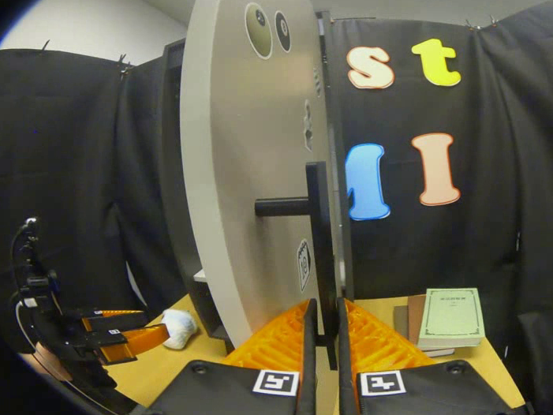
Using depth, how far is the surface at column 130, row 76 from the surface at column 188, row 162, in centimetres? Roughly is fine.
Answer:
125 cm
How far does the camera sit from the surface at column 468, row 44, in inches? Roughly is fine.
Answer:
27 in
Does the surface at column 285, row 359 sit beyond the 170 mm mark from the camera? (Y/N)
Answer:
N
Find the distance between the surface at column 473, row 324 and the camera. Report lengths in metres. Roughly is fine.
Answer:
0.44 m
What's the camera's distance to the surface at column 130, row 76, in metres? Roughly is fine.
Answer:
0.90 m
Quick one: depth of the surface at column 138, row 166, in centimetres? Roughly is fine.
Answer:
90 cm
